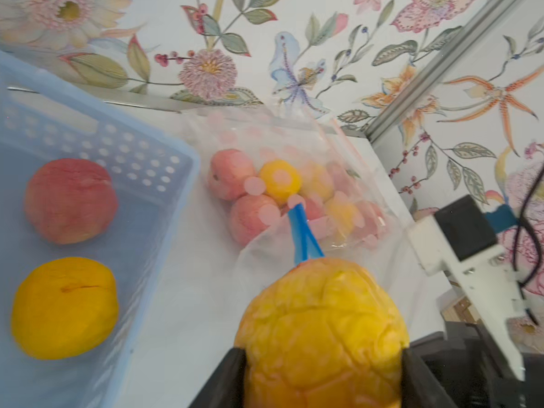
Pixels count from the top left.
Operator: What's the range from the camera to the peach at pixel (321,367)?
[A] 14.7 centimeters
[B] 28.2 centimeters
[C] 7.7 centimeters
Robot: C
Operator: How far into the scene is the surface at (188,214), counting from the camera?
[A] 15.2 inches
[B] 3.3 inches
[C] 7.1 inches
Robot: A
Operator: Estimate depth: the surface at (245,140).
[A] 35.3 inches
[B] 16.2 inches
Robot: B
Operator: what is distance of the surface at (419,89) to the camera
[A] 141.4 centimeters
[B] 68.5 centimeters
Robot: B
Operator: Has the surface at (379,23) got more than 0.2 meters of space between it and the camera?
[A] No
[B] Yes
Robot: B
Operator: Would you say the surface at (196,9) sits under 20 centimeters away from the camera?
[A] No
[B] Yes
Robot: A
